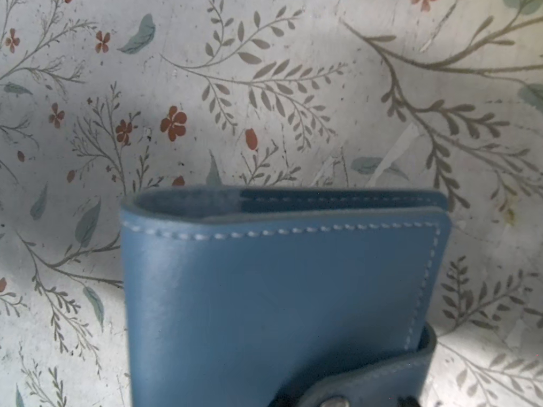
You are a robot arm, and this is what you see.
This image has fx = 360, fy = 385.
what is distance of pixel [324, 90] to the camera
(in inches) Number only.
6.0
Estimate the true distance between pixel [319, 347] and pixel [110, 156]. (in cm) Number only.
17.9
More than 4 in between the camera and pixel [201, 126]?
Yes.
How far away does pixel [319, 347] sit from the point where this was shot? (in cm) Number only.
8.4
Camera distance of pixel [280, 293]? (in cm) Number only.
7.7
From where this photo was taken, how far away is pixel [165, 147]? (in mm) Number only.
203
